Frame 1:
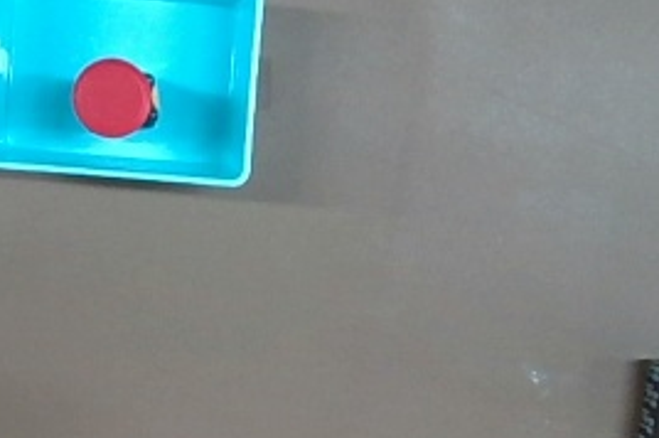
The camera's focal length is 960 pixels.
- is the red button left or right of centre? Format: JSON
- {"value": "left"}
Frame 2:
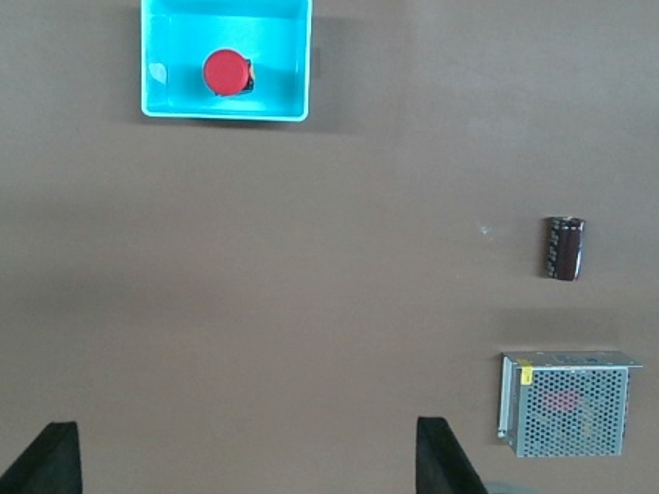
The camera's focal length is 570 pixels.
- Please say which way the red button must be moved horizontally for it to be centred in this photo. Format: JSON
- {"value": "right"}
